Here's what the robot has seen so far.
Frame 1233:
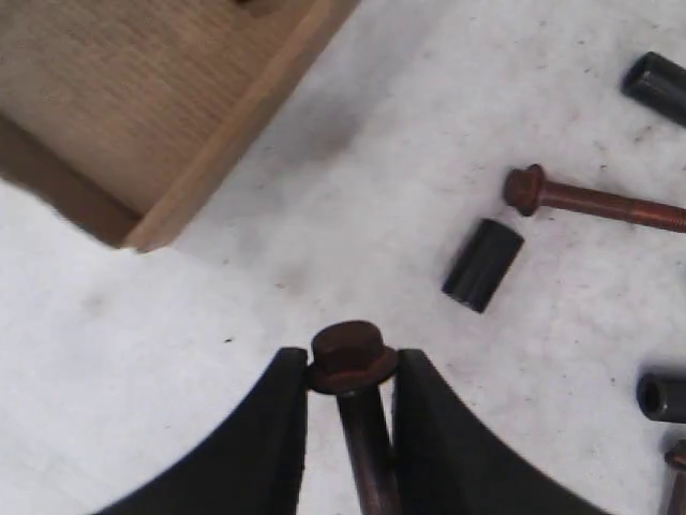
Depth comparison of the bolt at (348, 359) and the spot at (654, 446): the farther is the spot at (654, 446).
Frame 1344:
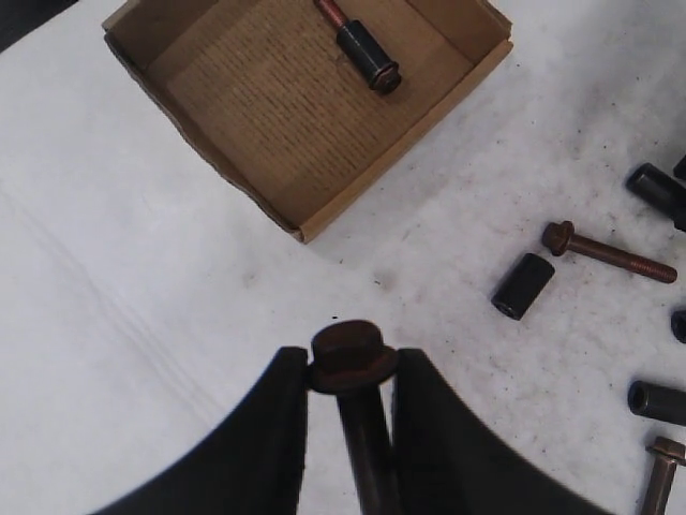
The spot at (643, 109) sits 313 mm from the camera.
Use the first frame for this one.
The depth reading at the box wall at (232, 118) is 166 mm.
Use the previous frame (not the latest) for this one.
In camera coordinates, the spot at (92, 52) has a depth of 204 mm.
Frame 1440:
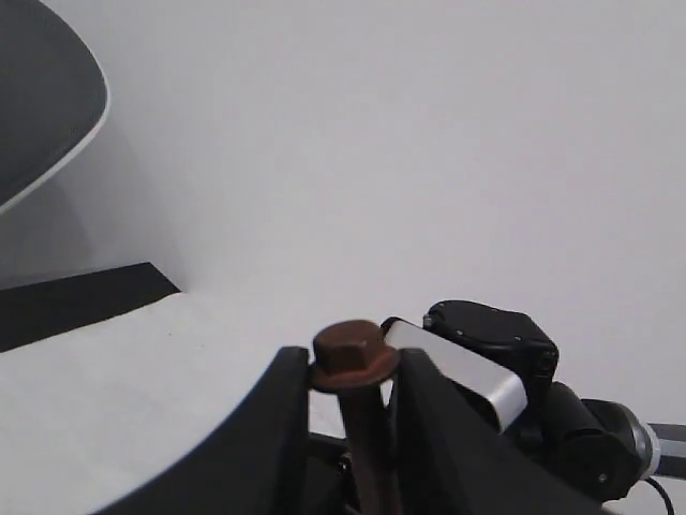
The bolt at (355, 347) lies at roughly 106 mm from the camera.
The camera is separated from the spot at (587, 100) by 587 mm.
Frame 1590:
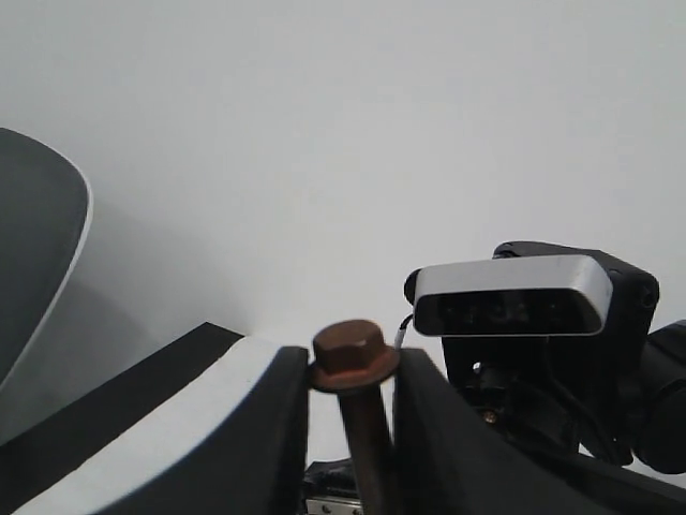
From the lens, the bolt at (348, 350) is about 106 mm away.
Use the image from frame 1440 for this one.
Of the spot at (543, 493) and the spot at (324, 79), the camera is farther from the spot at (324, 79).
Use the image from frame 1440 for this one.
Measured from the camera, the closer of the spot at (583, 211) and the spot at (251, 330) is the spot at (583, 211).
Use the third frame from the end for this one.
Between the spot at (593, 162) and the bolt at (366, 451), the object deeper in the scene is the spot at (593, 162).
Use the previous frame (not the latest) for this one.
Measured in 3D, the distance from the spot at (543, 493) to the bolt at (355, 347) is 46 mm.
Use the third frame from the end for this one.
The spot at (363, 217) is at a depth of 299 mm.
